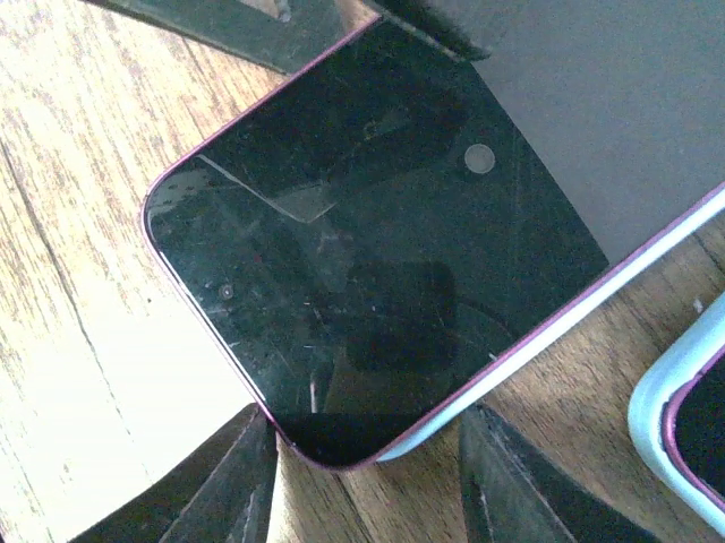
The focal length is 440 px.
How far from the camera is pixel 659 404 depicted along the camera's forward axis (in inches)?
3.24

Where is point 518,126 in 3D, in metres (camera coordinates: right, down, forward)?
(0.032, -0.029, 0.089)

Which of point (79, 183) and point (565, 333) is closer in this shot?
point (565, 333)

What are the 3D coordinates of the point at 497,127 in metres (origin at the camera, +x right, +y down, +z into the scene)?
(0.028, -0.029, 0.089)

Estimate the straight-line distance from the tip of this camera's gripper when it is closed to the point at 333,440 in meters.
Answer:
0.013

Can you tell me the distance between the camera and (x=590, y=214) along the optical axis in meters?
0.085

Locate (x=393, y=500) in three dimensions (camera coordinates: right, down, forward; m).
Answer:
(0.008, 0.051, 0.099)

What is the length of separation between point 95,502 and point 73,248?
0.215 ft

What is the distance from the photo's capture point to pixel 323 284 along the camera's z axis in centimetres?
8.5

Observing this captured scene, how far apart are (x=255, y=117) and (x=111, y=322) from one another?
0.067 m

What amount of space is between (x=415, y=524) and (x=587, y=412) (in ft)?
0.148

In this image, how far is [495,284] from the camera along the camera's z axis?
85 millimetres

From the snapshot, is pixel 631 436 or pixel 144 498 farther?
pixel 631 436

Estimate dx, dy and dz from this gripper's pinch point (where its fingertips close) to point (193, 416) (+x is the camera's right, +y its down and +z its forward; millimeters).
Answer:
(-42, 1, 12)

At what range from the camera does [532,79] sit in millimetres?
90

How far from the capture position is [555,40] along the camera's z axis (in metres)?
0.090

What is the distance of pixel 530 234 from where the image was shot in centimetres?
8.6

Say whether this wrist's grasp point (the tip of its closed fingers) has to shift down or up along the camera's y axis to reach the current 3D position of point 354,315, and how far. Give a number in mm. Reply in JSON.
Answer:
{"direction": "up", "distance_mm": 26}

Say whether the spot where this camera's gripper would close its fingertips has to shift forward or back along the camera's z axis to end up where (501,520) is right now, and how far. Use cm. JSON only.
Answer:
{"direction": "back", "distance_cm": 2.6}

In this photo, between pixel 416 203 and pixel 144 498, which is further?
pixel 416 203

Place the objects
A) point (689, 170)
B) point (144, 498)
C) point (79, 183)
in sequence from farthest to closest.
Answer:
1. point (79, 183)
2. point (689, 170)
3. point (144, 498)

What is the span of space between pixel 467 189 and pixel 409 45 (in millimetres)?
33

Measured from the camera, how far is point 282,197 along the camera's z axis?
87 mm

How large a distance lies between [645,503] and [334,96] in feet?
0.349

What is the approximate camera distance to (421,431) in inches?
3.49

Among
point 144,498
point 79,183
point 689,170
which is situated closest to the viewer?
point 144,498

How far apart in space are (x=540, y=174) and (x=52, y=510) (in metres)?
0.139
